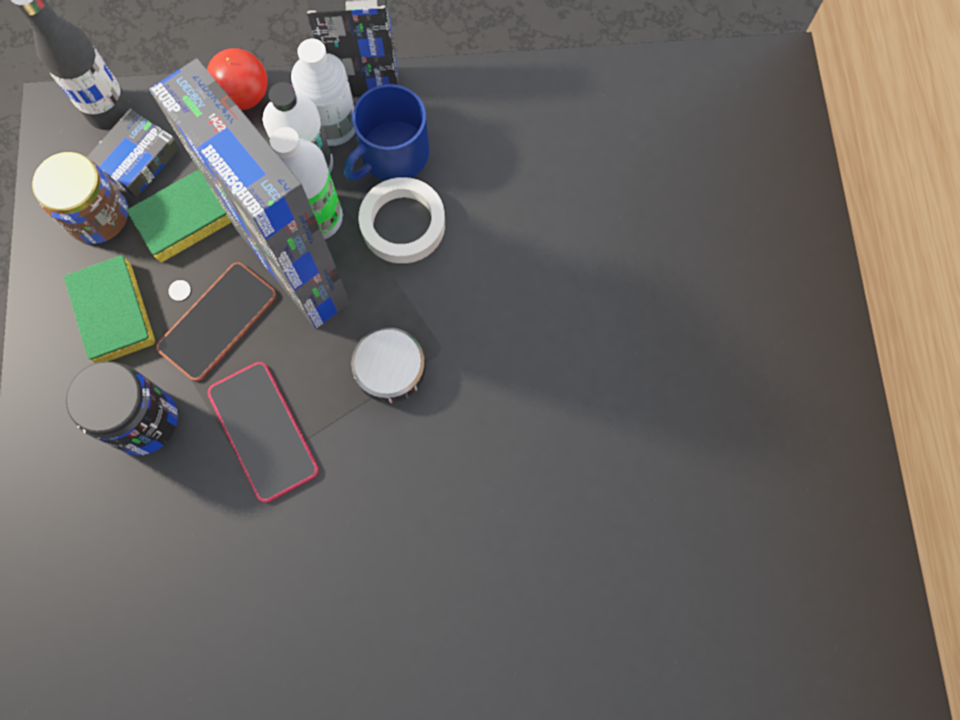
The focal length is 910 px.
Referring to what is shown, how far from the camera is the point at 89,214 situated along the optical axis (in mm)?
1069

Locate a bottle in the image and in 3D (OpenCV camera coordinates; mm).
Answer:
(325, 90), at (-182, -317, 1066)

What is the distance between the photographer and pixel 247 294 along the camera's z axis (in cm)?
111.0

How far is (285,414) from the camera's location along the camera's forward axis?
3.505ft

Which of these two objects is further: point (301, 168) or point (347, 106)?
point (347, 106)

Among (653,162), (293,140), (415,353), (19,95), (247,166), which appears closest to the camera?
(247,166)

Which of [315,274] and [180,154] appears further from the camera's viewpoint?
[180,154]

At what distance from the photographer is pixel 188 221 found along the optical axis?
1.115m

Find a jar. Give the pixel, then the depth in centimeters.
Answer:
(121, 408), 95.5 centimeters

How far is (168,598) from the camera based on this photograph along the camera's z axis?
1019 mm

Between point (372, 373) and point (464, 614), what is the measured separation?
29.2 cm

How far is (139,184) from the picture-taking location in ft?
3.756

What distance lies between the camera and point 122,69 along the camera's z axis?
82.78 inches

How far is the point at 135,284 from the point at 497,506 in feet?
1.700

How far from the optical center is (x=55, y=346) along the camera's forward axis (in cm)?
110.1

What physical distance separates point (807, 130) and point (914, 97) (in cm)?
21.7

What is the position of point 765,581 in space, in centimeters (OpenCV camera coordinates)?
(32.2, 25.0, 102.3)

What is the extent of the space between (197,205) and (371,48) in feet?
0.945

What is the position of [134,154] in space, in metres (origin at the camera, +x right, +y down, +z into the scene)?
(-0.434, -0.258, 1.141)
